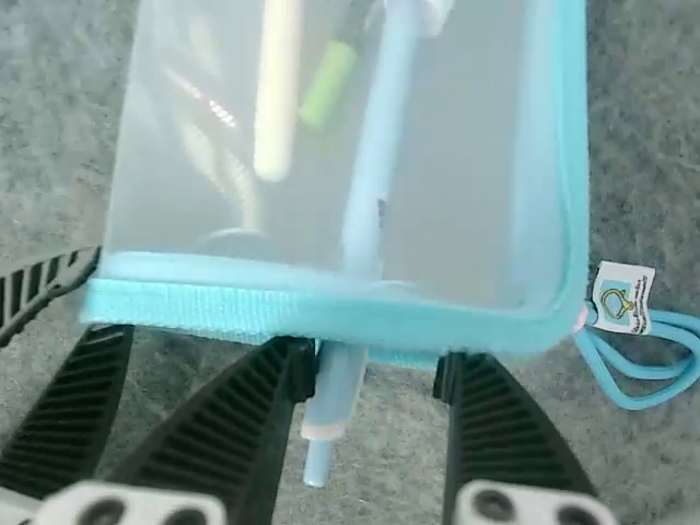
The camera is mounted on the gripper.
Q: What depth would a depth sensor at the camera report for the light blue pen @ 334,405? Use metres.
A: 0.130 meters
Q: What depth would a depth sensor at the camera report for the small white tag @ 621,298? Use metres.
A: 0.223 meters
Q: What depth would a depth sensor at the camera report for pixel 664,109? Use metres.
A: 0.204 meters
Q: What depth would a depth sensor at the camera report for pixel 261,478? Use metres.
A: 0.087 meters
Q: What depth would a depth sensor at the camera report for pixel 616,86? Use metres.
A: 0.202 meters
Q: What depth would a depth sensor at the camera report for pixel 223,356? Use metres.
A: 0.232 meters
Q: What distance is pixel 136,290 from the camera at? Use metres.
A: 0.127 meters
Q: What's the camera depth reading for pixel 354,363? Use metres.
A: 0.127 meters
